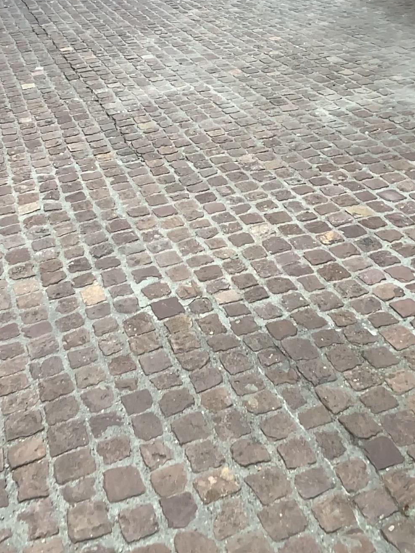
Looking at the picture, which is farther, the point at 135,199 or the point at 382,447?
the point at 135,199

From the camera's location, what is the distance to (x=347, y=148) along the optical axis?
3.35 m

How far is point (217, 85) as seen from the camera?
13.9ft

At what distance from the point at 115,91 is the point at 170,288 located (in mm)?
2242

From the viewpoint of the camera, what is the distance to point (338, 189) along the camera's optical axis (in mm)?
2987

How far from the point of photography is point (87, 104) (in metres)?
4.10

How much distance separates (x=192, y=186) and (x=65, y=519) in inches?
68.5

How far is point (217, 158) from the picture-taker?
3315 millimetres

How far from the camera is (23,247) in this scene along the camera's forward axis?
276 centimetres

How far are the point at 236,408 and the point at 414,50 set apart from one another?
12.1 ft

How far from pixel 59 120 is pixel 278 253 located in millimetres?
1948

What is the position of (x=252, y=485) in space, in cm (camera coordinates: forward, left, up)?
(173, -11, -52)

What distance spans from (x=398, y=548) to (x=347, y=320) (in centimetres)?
82

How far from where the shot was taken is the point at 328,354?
2106 millimetres

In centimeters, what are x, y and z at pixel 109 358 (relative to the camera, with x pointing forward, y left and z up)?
(216, 31, -26)

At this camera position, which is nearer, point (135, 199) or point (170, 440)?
point (170, 440)

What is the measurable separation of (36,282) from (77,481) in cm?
98

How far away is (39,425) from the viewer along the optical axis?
1.93 m

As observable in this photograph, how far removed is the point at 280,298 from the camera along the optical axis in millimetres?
2359

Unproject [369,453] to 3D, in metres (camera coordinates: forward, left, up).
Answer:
(1.79, -0.42, -0.45)
